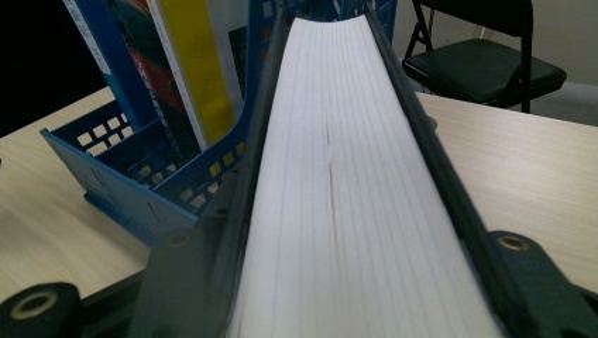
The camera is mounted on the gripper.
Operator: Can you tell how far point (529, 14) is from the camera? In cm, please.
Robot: 70.5 cm
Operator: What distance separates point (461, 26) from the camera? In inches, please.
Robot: 63.3 in
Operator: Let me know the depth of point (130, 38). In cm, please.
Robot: 24.6 cm
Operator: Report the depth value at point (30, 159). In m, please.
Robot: 0.422 m
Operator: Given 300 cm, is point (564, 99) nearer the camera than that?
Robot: yes
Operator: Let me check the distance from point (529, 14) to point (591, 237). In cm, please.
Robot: 65.8 cm
